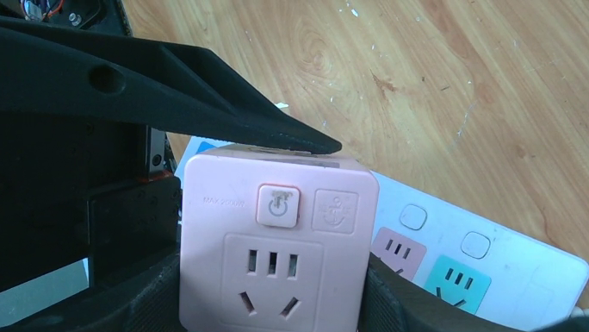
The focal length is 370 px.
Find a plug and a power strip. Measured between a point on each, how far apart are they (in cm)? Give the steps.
Plug: pixel (278, 207), depth ~ 10.9 cm
Power strip: pixel (504, 276), depth ~ 22.6 cm
Difference across the image ~ 14.2 cm
Depth difference = 22.6 - 10.9 = 11.7 cm
Straight-line distance = sqrt(difference across the image**2 + depth difference**2) = sqrt(14.2**2 + 11.7**2) = 18.4 cm
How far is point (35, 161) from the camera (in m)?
0.12
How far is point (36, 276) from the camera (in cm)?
14.6
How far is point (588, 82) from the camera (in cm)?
25.0
